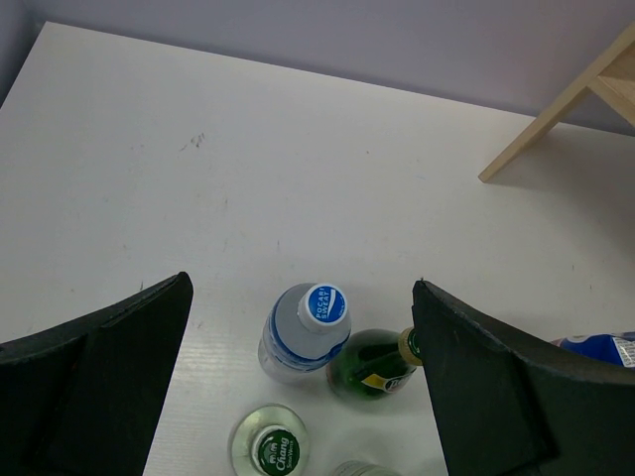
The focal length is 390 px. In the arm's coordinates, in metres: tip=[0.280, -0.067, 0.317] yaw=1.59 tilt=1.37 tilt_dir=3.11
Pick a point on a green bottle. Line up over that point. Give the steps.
Green bottle: at (378, 359)
Going straight down, the gripper lands at: (246, 385)
Offset right in the image ~ 0.099 m
Offset up in the image ~ 0.009 m
Image right, in the arm's axes = (cos(yaw), sin(yaw)) = (cos(1.59), sin(1.59)) = (-0.019, 1.000)
Image up, in the arm's axes = (-sin(yaw), cos(yaw)) = (-1.000, -0.019)
Move = offset right * image right + offset up * image up = 0.099 * (-0.019, 1.000) + 0.009 * (-1.000, -0.019) = (-0.011, 0.099) m
Goal = tip + move = (0.280, -0.067) + (-0.011, 0.099) = (0.269, 0.032) m
Distance to move = sqrt((-0.011)**2 + 0.099**2) = 0.100 m
Lined up already (within 0.02 m)? 0.100 >= 0.02, so no
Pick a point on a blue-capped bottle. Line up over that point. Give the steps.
Blue-capped bottle: at (308, 327)
Going straight down, the gripper lands at: (246, 385)
Offset right in the image ~ 0.025 m
Offset up in the image ~ 0.015 m
Image right, in the arm's axes = (cos(yaw), sin(yaw)) = (cos(1.59), sin(1.59)) = (-0.019, 1.000)
Image up, in the arm's axes = (-sin(yaw), cos(yaw)) = (-1.000, -0.019)
Move = offset right * image right + offset up * image up = 0.025 * (-0.019, 1.000) + 0.015 * (-1.000, -0.019) = (-0.015, 0.025) m
Goal = tip + move = (0.280, -0.067) + (-0.015, 0.025) = (0.265, -0.042) m
Distance to move = sqrt((-0.015)**2 + 0.025**2) = 0.029 m
Lined up already (within 0.02 m)? 0.029 >= 0.02, so no
